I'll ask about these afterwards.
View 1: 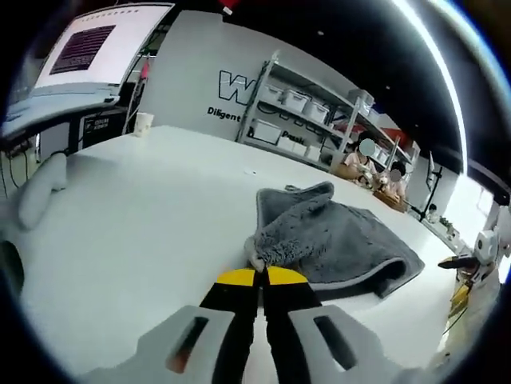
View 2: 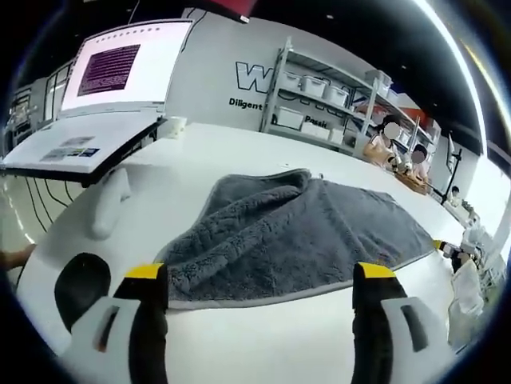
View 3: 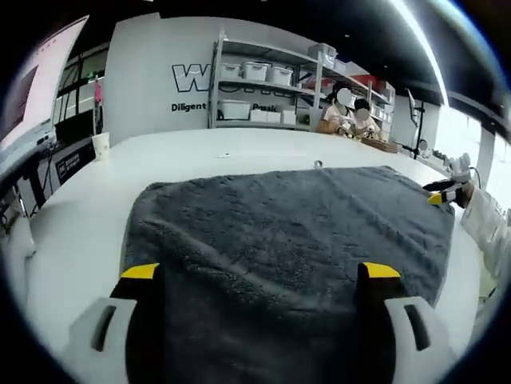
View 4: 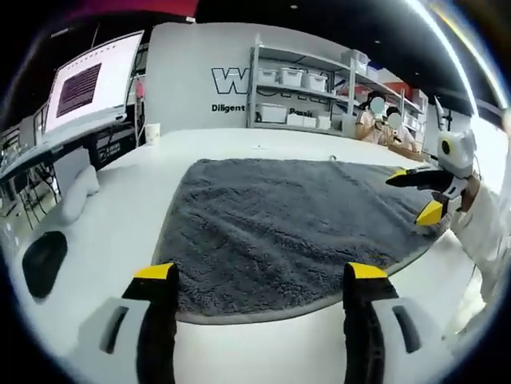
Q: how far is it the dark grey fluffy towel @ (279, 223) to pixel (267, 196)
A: Between the dark grey fluffy towel @ (279, 223) and pixel (267, 196), the distance is 0.060 m.
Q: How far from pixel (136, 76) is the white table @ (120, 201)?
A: Measured in 3D, the distance from the white table @ (120, 201) to pixel (136, 76) is 2.957 m.
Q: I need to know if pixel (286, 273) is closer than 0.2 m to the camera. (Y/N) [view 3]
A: Y
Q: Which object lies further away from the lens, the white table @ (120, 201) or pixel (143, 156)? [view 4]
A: Between the white table @ (120, 201) and pixel (143, 156), the more distant from the lens is pixel (143, 156).
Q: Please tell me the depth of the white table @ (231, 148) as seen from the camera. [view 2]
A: From the look of it, the white table @ (231, 148) is 0.598 m from the camera.
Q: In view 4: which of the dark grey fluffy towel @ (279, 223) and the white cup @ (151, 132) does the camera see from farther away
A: Ranking the dark grey fluffy towel @ (279, 223) and the white cup @ (151, 132) by depth, the farther comes out as the white cup.
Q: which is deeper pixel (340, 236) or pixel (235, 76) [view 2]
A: As for pixel (340, 236) and pixel (235, 76), the farther away is pixel (235, 76).
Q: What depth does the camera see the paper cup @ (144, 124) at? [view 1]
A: From where the picture was taken, the paper cup @ (144, 124) is about 0.455 m away.
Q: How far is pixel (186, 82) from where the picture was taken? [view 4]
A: Along the camera's viewing axis, pixel (186, 82) is 2.060 m out.
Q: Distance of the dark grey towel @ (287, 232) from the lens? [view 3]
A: Seen from the camera, the dark grey towel @ (287, 232) lies at a depth of 0.166 m.
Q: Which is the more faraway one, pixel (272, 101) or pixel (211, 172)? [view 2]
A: Of pixel (272, 101) and pixel (211, 172), the more remote from the camera is pixel (272, 101).
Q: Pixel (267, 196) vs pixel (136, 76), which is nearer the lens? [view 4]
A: Between pixel (267, 196) and pixel (136, 76), the one closer to the camera is pixel (267, 196).
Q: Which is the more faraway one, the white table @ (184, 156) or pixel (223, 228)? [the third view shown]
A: Between the white table @ (184, 156) and pixel (223, 228), the object deeper in the scene is the white table @ (184, 156).
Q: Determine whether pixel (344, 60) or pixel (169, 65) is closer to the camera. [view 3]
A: Checking pixel (344, 60) against pixel (169, 65), the one with less depth is pixel (169, 65).
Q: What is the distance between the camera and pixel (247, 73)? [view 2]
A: The z-distance from the camera to pixel (247, 73) is 2.186 m.
